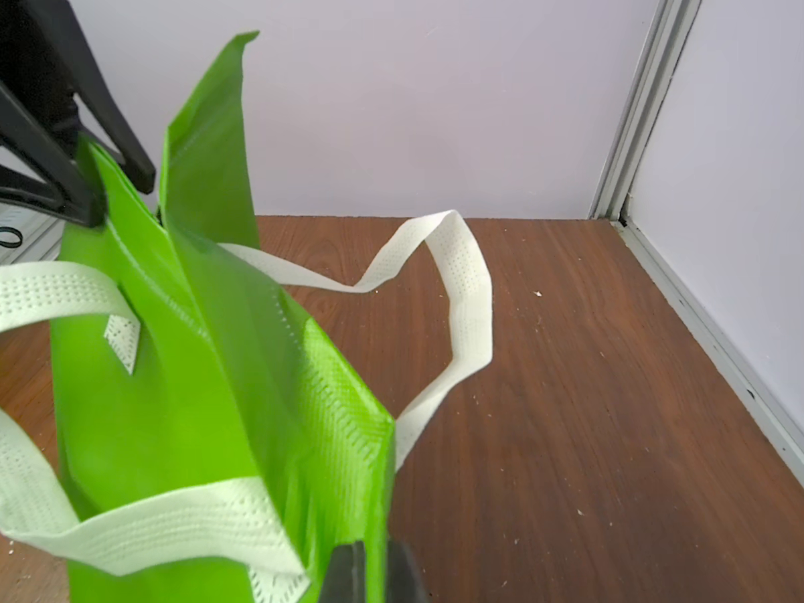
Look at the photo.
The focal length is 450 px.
hand lateral shift for the white strip at (59, 292) = left 88 millimeters
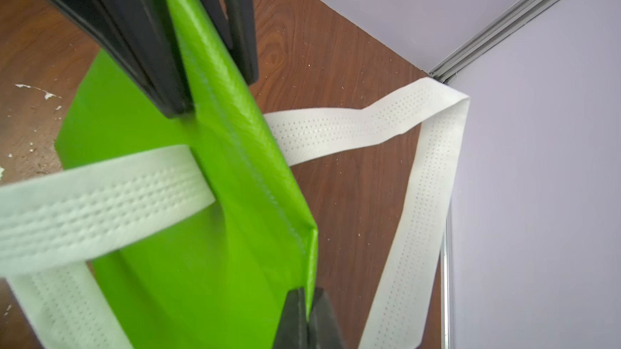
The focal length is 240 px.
hand lateral shift for the white strip at (34, 225) = left 67 millimeters
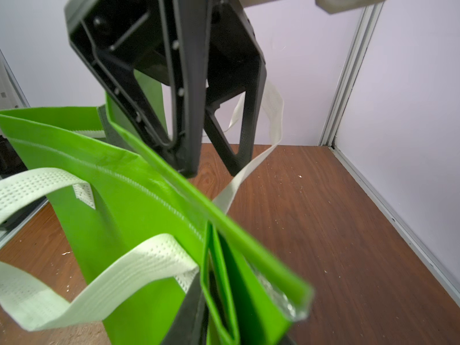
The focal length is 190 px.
hand lateral shift for the white strap handle at (159, 259) = left 29 millimeters
